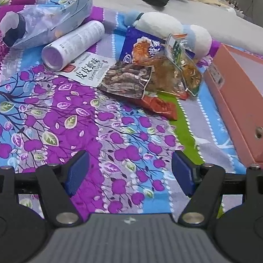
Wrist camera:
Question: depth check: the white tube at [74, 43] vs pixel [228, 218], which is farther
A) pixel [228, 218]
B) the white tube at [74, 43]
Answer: B

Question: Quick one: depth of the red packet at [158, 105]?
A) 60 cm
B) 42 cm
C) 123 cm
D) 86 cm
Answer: B

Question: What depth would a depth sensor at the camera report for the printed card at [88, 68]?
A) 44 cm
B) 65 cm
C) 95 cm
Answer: A

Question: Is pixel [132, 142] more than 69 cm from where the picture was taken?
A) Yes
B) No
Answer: B

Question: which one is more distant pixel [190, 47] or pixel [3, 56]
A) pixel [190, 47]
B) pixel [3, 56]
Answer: A

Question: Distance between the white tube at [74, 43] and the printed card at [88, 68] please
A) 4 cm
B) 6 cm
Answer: B

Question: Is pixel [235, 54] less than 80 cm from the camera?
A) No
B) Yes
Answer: B

